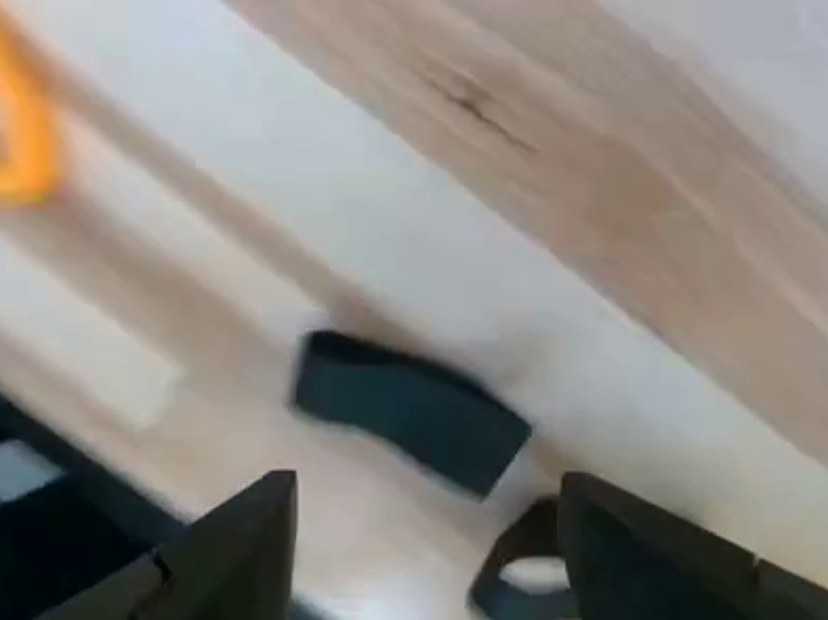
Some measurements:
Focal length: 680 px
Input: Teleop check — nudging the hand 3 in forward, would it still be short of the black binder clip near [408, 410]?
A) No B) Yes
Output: A) No
